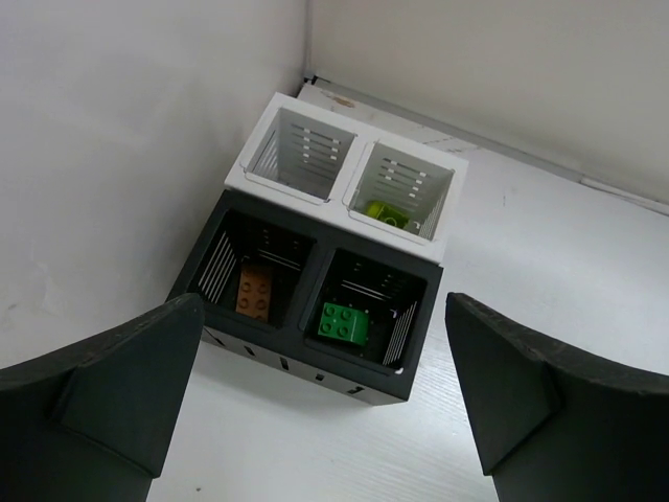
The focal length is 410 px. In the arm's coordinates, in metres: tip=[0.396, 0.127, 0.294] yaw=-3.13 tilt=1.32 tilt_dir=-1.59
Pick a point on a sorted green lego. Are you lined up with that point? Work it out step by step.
Sorted green lego: pixel (342, 323)
Where the gripper would land if lowered straight down: (306, 371)
Error right in the picture ≈ 0.035 m
Error up in the picture ≈ 0.056 m
Picture right, in the arm's axes = (cos(yaw), sin(yaw)) = (cos(-3.13), sin(-3.13)) = (-1.000, -0.012)
Picture up, in the arm's axes = (-sin(yaw), cos(yaw)) = (0.012, -1.000)
Move = error right × picture right + error up × picture up = 0.035 × (-1.000, -0.012) + 0.056 × (0.012, -1.000) = (-0.034, -0.056) m
Goal = tip + move = (0.396, 0.127) + (-0.034, -0.056) = (0.362, 0.071) m
Distance to move = √((-0.034)² + (-0.056)²) = 0.066 m
Lined up (within 0.02 m)? 0.066 ≥ 0.02, so no
